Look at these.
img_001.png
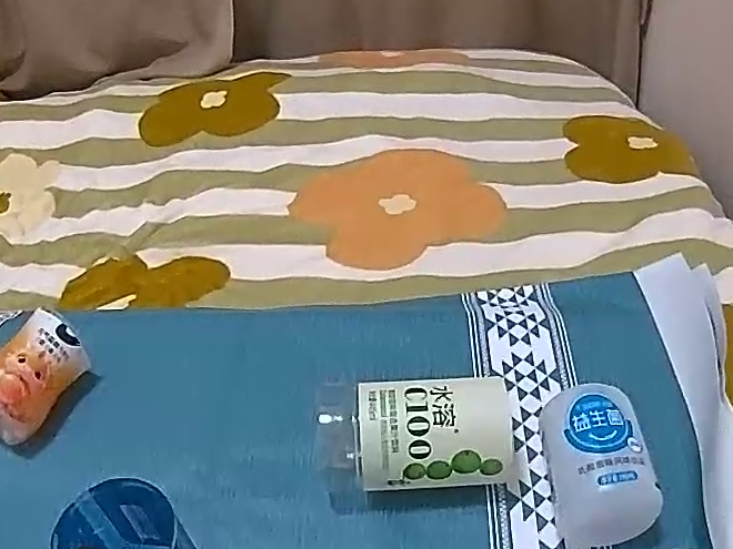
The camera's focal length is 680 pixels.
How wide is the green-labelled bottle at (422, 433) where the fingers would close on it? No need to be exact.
approximately 6 centimetres

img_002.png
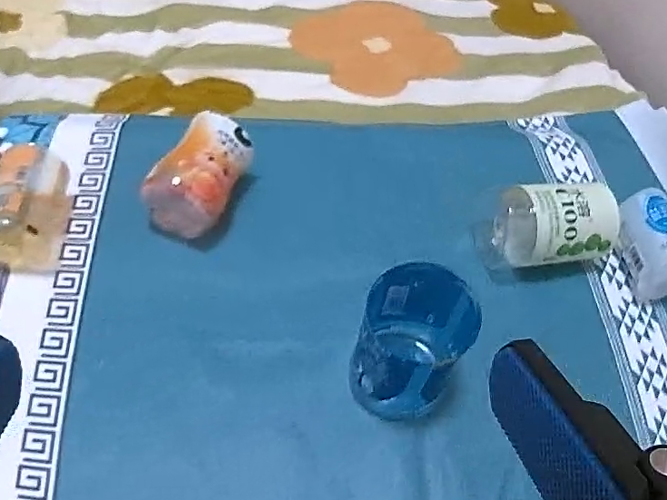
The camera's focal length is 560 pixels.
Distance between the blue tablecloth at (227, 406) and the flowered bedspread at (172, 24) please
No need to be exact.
approximately 76 centimetres

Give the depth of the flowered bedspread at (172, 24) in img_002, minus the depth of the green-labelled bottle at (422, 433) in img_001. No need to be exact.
59 centimetres

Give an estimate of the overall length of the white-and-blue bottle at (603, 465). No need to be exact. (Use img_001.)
approximately 9 centimetres

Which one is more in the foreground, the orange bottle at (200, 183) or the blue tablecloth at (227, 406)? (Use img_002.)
the blue tablecloth

